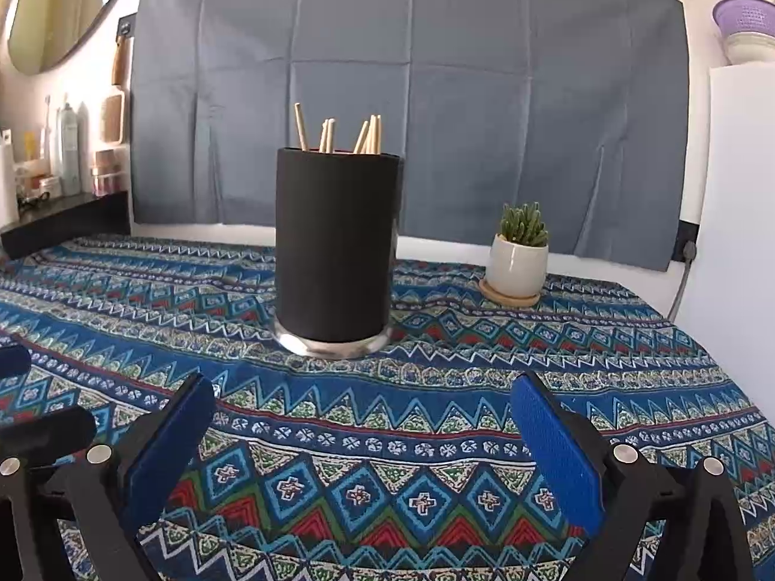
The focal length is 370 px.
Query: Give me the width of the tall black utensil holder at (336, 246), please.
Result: 0.095 m
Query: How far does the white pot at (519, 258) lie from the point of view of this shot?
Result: 0.401 m
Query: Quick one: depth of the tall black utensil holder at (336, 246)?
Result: 0.276 m
